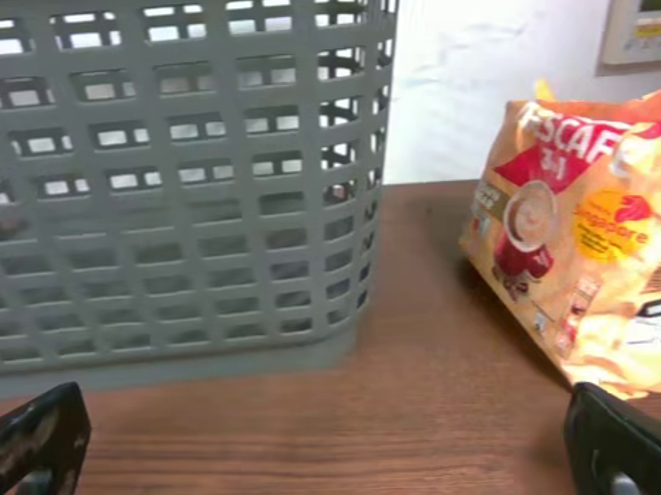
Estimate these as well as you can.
- three-part gripper move to the basket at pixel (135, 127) (centimeters; positive means right and up and forward): [-9.4, 2.9, 14.6]
- sideways move to the snack bag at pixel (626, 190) (centimeters; count right as positive): 16.2
- the snack bag depth along approach from the fingertips (centimeters): 16.9
